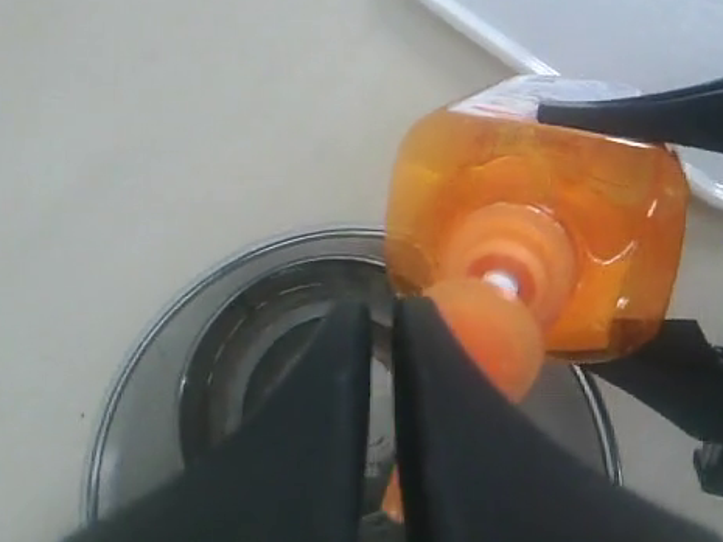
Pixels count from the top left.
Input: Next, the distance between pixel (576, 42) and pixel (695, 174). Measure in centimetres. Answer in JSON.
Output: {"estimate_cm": 10.6}
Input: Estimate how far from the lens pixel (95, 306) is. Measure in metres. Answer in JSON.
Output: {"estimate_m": 0.414}
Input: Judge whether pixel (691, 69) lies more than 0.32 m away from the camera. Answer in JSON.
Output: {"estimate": true}
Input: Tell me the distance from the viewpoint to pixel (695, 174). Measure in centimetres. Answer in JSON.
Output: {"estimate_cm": 43.3}
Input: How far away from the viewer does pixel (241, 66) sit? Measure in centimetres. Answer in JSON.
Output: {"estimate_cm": 44.8}
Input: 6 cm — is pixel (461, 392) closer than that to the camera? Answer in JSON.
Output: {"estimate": false}
